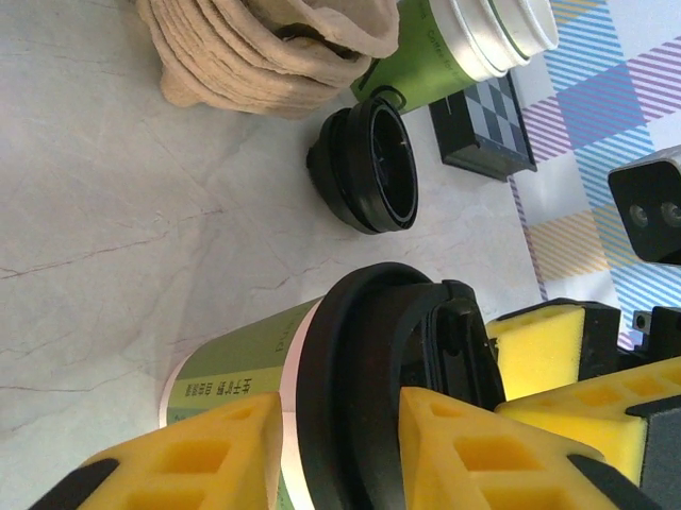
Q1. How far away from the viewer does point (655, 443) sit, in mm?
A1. 100 mm

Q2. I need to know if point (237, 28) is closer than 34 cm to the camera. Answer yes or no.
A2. yes

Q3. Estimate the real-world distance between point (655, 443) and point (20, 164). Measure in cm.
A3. 22.6 cm

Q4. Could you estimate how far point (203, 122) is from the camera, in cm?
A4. 23.1 cm

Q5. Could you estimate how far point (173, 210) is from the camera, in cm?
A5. 20.6 cm

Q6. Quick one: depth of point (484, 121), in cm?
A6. 44.8 cm

